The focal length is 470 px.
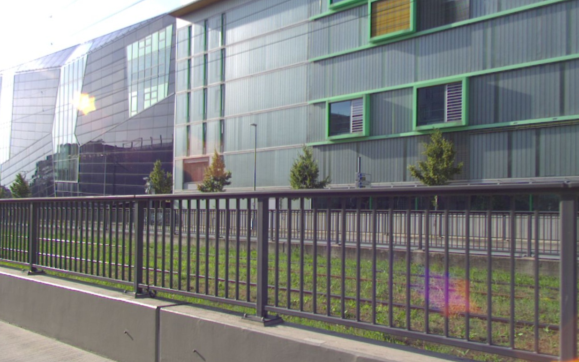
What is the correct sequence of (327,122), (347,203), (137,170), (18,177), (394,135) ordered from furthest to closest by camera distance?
(18,177), (137,170), (327,122), (394,135), (347,203)

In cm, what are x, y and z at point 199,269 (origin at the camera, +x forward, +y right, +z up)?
(988, -195, -185)

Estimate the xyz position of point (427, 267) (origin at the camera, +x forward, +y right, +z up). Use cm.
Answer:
(1149, 331, -204)

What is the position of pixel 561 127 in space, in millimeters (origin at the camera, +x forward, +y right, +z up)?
(30101, 16631, 3154)

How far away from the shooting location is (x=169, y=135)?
2105 inches

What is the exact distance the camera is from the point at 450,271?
10733 millimetres

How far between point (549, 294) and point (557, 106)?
26.5 metres

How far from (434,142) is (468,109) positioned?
19.6 ft

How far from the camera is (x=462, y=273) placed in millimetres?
10403

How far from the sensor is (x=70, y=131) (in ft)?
219

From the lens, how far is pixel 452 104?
135 feet

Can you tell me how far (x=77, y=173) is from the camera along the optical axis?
65.4 meters

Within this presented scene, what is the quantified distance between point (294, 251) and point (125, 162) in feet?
161

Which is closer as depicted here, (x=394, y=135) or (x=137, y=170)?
(x=394, y=135)

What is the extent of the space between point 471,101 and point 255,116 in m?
19.9

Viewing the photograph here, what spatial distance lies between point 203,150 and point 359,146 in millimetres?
18680

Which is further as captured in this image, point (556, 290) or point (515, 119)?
point (515, 119)

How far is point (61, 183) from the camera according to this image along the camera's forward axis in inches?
2686

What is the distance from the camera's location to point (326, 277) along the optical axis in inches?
356

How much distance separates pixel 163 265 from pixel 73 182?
2412 inches

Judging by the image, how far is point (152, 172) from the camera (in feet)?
180

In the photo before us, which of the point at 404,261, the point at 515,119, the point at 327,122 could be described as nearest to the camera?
the point at 404,261

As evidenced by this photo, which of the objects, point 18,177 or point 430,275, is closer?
point 430,275
